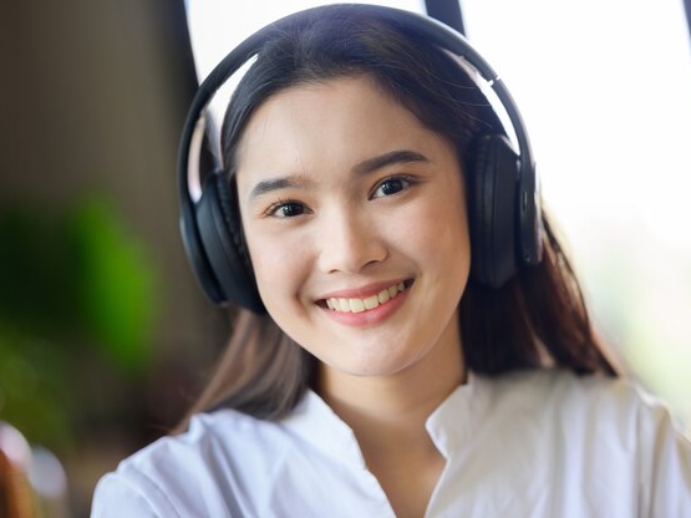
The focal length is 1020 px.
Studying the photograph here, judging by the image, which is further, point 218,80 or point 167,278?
point 167,278

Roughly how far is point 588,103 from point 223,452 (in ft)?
2.34

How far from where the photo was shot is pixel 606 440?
3.44ft

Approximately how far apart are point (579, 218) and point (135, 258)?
1416 mm

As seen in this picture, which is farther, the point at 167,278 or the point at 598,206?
the point at 167,278

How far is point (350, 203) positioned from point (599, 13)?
626 mm

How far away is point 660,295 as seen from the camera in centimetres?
202

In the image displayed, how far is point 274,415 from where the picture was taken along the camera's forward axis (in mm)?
1068

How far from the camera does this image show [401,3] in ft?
2.85

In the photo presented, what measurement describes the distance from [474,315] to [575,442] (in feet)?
0.56

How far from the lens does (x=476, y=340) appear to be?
1.11 meters

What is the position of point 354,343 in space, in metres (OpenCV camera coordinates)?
(0.01, 0.07, 0.89)

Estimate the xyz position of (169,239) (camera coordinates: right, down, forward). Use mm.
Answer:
(-468, -51, 2730)

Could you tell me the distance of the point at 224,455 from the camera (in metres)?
1.03

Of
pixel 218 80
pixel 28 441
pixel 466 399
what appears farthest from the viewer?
pixel 28 441

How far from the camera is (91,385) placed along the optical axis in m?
2.68

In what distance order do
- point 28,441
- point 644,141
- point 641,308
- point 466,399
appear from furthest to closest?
point 28,441, point 641,308, point 644,141, point 466,399

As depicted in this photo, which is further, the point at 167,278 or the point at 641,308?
the point at 167,278

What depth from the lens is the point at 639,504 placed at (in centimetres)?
101

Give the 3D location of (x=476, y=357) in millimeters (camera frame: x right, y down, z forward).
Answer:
(142, 107, 1106)

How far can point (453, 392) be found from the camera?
1.03 m

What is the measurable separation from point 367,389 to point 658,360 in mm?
1112

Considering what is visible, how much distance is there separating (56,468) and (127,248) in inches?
28.0
